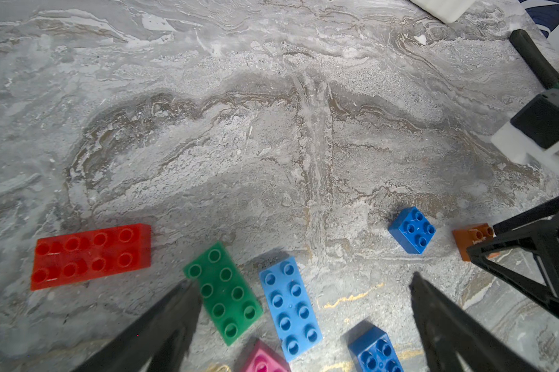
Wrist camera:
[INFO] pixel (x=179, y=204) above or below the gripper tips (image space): Above.
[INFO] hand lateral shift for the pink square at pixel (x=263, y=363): Left 1.2 in.
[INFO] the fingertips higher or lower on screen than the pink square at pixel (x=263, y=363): Higher.
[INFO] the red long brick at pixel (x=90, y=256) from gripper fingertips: 6.7 in.
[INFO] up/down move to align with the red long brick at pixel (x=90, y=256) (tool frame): Down 1.6 in.
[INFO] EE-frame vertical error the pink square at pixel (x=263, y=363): Down 4.1 in.
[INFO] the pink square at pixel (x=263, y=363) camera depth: 6.4 in.
